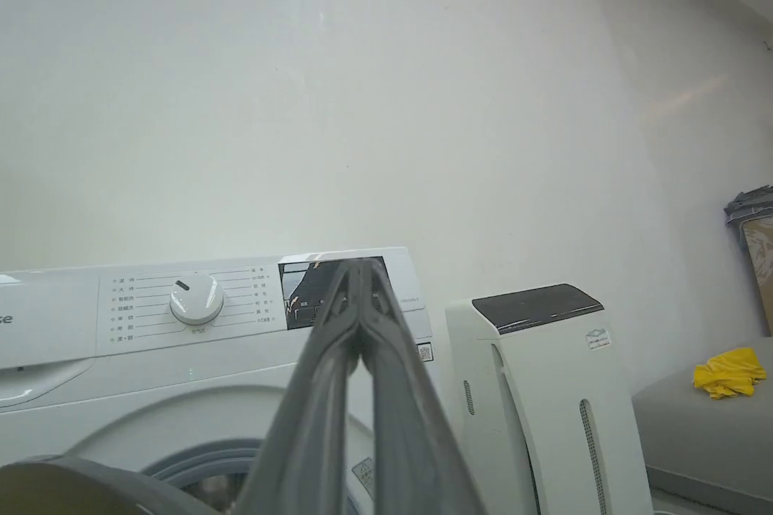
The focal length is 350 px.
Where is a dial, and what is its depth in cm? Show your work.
Position in the image: (196, 299)
Endpoints: (191, 276), (202, 324)
Size in pixels = √((202 − 191)² + (324 − 276)²) = 49 px
Physical size ≈ 5.8 cm
Depth = focal length × physical size / size in pixels = 350 × 5.8 / 49 = 41.4 cm
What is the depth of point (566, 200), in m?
1.26
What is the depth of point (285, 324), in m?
0.43
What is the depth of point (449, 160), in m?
1.14
